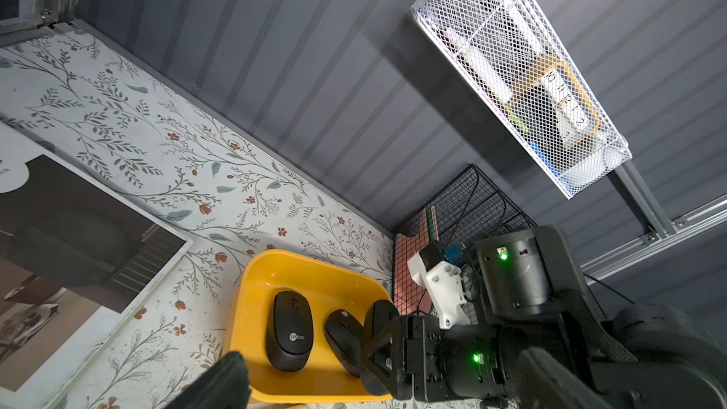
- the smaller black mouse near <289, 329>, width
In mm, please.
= 58
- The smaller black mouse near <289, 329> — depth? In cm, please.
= 36.1
